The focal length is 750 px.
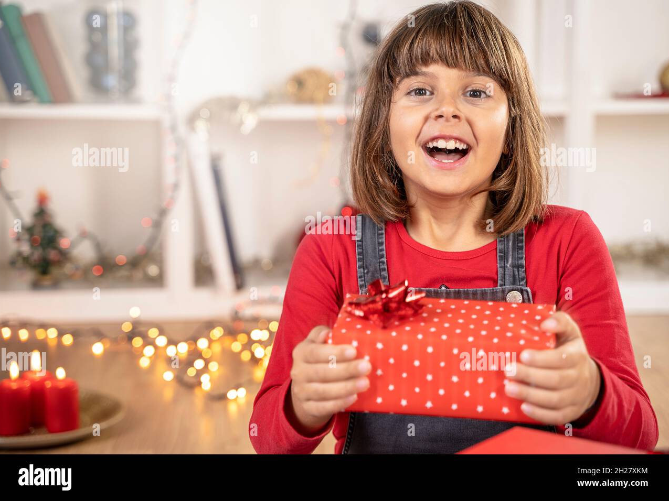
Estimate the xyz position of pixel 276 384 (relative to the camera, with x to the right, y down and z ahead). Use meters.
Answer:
(-0.07, 0.15, 0.84)

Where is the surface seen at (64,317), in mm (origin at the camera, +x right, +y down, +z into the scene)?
(-762, 189, 2112)

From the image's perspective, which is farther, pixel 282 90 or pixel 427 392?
pixel 282 90

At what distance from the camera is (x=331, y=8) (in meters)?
2.35

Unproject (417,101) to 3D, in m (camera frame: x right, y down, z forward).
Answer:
(0.10, -0.18, 0.90)

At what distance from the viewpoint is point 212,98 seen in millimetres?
2119

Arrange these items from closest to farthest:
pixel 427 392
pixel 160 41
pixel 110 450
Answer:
1. pixel 427 392
2. pixel 110 450
3. pixel 160 41

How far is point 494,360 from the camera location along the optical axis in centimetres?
65

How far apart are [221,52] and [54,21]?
1.65 ft

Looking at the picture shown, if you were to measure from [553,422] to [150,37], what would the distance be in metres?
2.01

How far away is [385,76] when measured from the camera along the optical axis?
3.13 ft

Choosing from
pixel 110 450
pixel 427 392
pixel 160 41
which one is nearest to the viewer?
pixel 427 392

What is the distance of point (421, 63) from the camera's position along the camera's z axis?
89 centimetres

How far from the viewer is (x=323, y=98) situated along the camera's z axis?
7.14ft

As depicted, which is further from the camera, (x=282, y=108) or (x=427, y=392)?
(x=282, y=108)

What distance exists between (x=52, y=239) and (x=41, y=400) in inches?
33.3

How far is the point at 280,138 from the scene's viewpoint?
7.94ft

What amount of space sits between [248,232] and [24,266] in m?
0.69

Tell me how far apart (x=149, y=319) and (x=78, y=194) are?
523 mm

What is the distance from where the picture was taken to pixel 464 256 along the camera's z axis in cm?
92

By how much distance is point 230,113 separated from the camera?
2138 mm

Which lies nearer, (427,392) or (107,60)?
(427,392)
